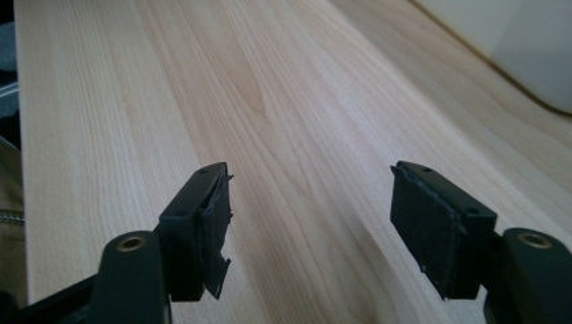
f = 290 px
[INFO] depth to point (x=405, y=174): 3.5 in.
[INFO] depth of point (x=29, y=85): 7.0 in.
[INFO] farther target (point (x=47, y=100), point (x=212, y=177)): Point (x=47, y=100).
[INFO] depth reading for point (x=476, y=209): 2.6 in.
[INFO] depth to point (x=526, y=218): 4.6 in.
